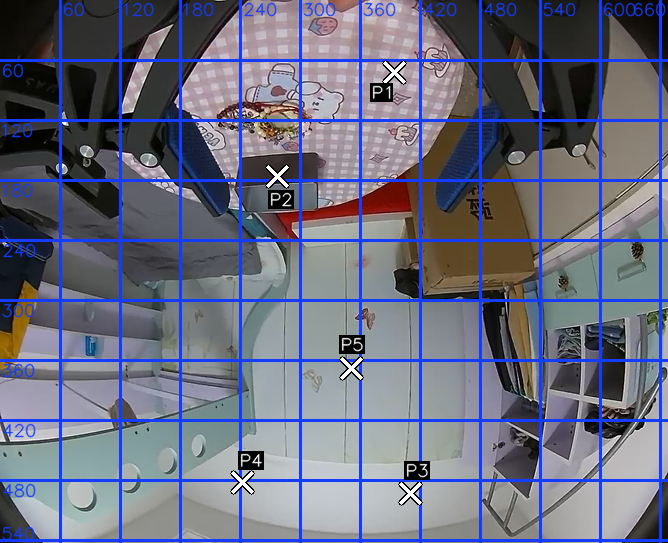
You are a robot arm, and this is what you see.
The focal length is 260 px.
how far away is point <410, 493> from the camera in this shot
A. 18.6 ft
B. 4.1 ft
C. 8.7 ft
B.
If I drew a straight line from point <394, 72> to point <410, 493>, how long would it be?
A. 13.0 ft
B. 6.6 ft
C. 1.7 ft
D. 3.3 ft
B.
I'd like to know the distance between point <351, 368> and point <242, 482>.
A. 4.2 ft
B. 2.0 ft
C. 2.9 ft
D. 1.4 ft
A.
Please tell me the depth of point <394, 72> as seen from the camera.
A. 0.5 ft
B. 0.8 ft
B.
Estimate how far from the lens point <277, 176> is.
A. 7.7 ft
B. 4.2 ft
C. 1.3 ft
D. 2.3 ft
C.
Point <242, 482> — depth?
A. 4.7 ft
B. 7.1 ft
A.
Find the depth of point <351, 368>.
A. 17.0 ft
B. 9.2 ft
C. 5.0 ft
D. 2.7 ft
C.
